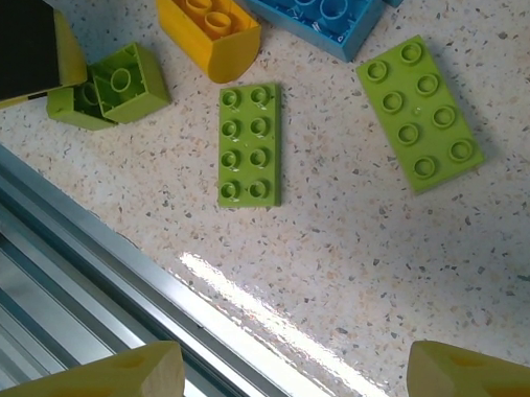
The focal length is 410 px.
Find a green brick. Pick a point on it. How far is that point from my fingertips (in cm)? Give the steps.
Where the fingertips would meet: at (295, 361), depth: about 9.3 cm
Green brick: at (428, 132), depth: about 17.6 cm
Ahead = object depth - fingertip depth = 17.6 - 9.3 = 8.3 cm
Right of the fingertips: about 5.8 cm
Down from the fingertips: about -6.8 cm
Straight-line distance = sqrt(ahead^2 + right^2 + down^2) = sqrt(8.3^2 + 5.8^2 + (-6.8)^2) = 12.2 cm
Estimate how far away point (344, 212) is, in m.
0.204
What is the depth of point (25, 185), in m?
0.276
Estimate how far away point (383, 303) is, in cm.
19.6
